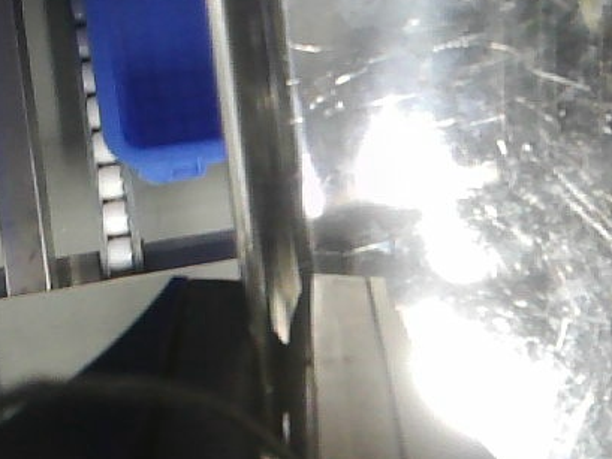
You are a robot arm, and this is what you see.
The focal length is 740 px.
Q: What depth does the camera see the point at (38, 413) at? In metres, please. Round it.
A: Around 0.07 metres.
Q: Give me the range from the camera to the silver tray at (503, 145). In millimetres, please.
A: Around 145 millimetres.
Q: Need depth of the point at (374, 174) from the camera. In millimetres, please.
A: Roughly 140 millimetres from the viewpoint.
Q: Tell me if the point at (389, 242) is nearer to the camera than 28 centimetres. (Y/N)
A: Y.
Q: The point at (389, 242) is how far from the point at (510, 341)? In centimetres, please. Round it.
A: It comes to 3 centimetres.
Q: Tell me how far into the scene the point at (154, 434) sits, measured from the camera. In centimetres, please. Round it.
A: It's about 8 centimetres away.
